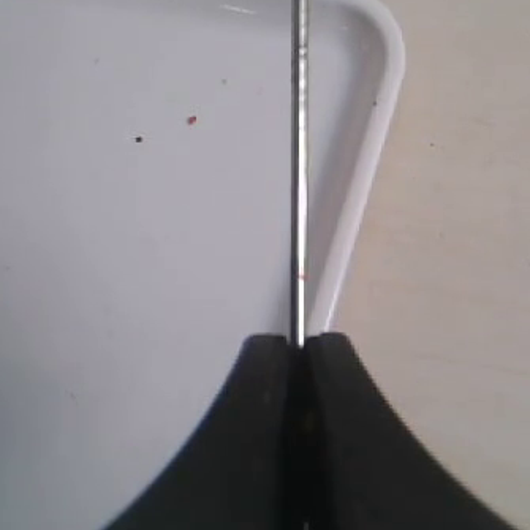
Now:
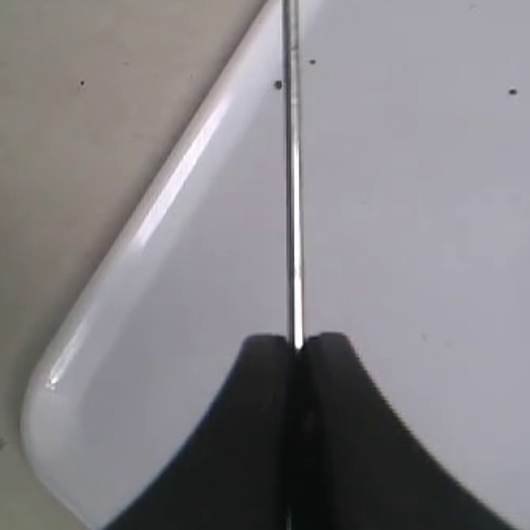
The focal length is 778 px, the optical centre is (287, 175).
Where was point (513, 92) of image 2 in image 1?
[139, 139]
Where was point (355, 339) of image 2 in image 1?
[5, 411]
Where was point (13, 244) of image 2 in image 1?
out of view
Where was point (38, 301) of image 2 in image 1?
out of view
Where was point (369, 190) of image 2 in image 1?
[10, 255]
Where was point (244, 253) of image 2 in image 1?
out of view
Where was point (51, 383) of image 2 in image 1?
out of view
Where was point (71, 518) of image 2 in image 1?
out of view
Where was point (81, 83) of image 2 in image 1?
out of view
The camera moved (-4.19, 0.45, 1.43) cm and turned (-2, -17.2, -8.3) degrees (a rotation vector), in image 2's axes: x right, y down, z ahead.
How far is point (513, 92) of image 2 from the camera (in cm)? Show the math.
Match in image 1: (139, 139)
Lens distortion: small
Corrected for the turn = (139, 139) rotated by (2, 17.2, 8.3) degrees = (382, 108)
Parallax in x = 382 - 513 = -131 px
Pixels from centre = 382 - 287 = 95 px
Depth = (focal length * move right - pixels from centre * move ahead) / parallax = (778 * (-4.19) - 95 * 1.43) / (-131) = (-3259.82 - 135.85) / (-131) = -3395.67 / (-131) = 25.9 cm
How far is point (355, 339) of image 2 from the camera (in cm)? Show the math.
Match in image 1: (5, 411)
Lens distortion: small
Corrected for the turn = (5, 411) rotated by (2, 17.2, 8.3) degrees = (224, 344)
Parallax in x = 224 - 355 = -131 px
Pixels from centre = 224 - 287 = -63 px
Depth = (focal length * move right - pixels from centre * move ahead) / parallax = (778 * (-4.19) - (-63) * 1.43) / (-131) = (-3259.82 - (-90.09)) / (-131) = -3169.73 / (-131) = 24.2 cm
